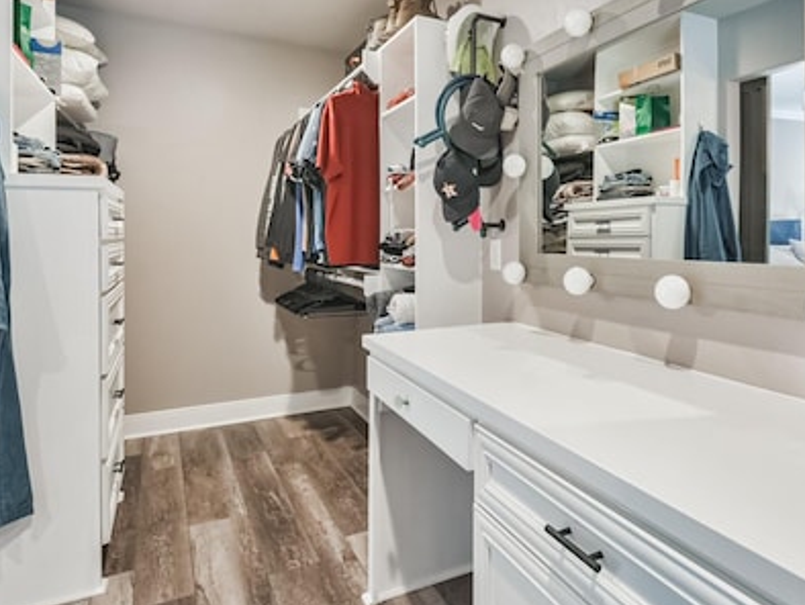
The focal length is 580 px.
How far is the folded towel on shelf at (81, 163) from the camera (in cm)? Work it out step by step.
Edge pixels: (60, 162), (107, 166)
Physical span ≈ 17.8 cm
Span in pixels = √((107 - 60)² + (166 - 162)²) = 47 px
Depth = focal length · physical span / span in pixels = 580 · 17.8 / 47 = 219.7 cm
